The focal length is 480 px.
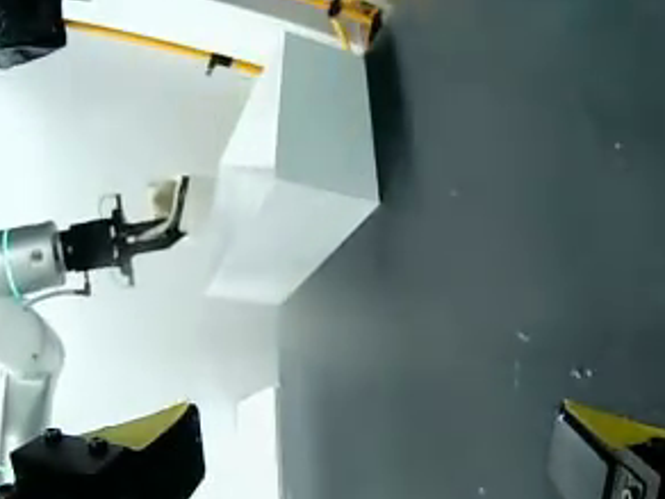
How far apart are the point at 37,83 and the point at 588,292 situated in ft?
7.077

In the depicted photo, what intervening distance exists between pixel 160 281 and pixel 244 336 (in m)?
0.369

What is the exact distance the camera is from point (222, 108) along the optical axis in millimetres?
1987

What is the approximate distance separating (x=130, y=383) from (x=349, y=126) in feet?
4.247

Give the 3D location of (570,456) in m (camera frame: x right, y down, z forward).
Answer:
(0.052, 0.047, 0.090)

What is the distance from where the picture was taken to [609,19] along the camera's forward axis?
11.88 inches

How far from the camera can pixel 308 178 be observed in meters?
0.574

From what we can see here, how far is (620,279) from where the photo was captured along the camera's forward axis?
0.275 metres

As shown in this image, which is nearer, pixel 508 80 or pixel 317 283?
pixel 508 80

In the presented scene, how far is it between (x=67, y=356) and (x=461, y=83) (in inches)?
60.31

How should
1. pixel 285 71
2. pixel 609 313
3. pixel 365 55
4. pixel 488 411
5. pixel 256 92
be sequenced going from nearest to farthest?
pixel 609 313, pixel 488 411, pixel 285 71, pixel 365 55, pixel 256 92

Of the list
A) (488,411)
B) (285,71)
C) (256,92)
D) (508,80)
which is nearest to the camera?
(488,411)

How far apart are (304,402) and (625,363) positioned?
0.549 m

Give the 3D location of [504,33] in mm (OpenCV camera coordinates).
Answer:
(167, -217, 424)

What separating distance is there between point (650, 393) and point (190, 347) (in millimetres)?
1598

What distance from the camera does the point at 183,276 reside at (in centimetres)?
172.7

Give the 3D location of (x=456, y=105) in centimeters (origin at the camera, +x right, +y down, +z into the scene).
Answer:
(13.0, -15.3, 48.4)

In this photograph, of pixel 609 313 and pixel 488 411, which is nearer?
pixel 609 313

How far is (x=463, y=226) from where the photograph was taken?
1.449 feet

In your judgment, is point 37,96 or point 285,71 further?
point 37,96

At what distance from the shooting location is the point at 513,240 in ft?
1.241

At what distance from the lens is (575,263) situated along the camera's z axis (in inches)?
12.36

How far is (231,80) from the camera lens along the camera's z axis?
6.702ft
